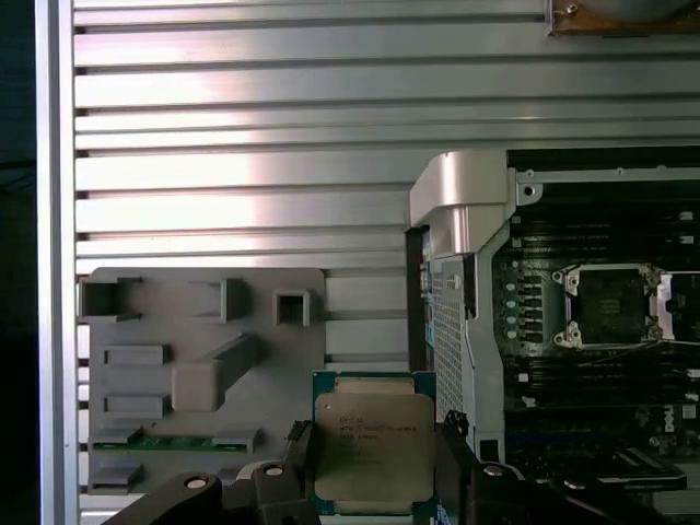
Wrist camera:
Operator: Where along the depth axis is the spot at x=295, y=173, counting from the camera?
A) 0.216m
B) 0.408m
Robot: B
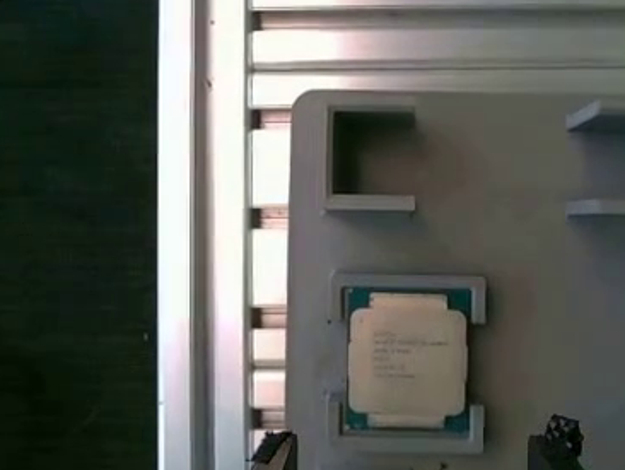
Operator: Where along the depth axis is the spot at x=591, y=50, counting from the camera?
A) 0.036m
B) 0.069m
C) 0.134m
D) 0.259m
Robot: D
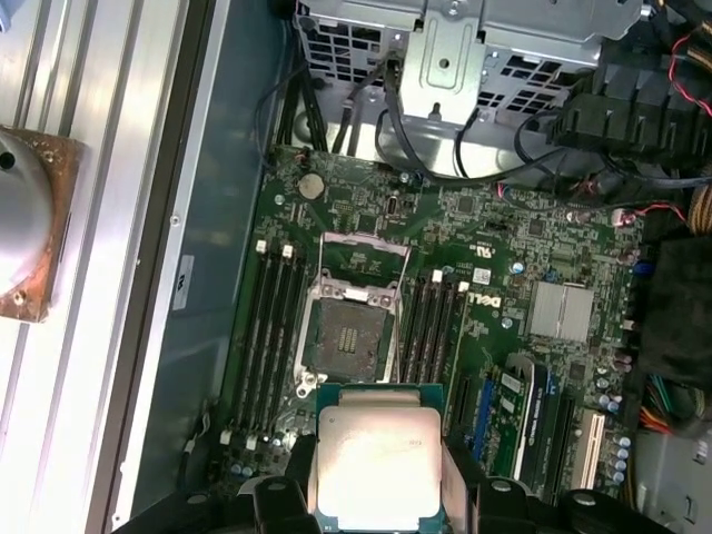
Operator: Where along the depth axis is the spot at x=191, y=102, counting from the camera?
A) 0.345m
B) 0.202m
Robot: B
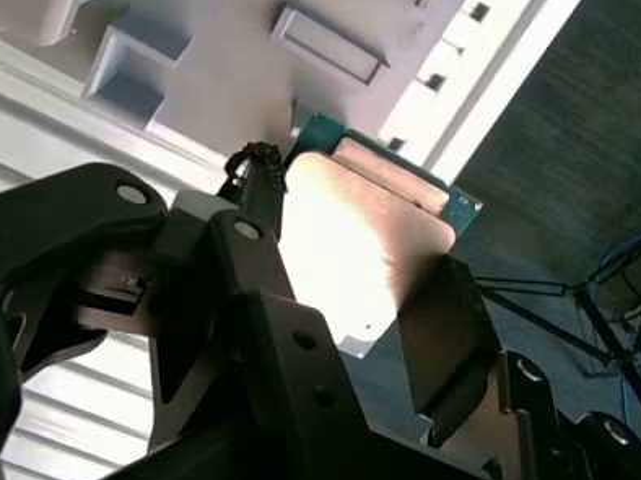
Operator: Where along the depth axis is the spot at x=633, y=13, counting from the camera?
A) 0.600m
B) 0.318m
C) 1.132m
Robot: C
